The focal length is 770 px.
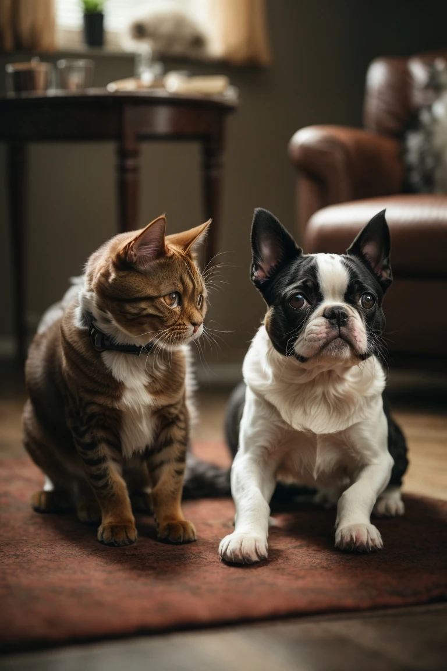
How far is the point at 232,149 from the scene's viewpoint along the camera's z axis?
3889 mm

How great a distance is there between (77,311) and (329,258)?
0.52m

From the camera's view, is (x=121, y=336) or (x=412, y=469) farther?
(x=412, y=469)

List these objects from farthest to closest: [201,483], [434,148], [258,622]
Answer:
[434,148]
[201,483]
[258,622]

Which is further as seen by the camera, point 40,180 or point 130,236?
point 40,180

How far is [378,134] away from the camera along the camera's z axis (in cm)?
333

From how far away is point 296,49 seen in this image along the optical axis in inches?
154

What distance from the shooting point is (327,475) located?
1.60 meters

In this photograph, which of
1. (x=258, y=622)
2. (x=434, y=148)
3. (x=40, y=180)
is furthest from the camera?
(x=40, y=180)

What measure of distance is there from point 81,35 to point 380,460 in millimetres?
2716

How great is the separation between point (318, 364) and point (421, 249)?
1111 mm

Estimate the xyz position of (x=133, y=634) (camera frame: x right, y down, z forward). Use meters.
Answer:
(-0.13, 0.42, 1.09)

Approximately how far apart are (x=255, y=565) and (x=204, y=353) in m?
2.17

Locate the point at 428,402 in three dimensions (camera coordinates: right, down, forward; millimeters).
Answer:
(754, 246, 2850)

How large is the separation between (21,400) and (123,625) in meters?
1.80

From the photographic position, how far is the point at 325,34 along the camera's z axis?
394cm

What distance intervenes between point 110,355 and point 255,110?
2.67 metres

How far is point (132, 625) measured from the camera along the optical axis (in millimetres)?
1101

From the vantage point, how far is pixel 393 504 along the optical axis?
169 centimetres

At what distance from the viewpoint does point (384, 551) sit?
143cm

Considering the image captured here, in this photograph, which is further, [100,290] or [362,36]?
[362,36]

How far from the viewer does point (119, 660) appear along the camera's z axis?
1025 millimetres

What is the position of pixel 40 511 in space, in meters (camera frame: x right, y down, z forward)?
(-0.41, 0.39, 1.73)
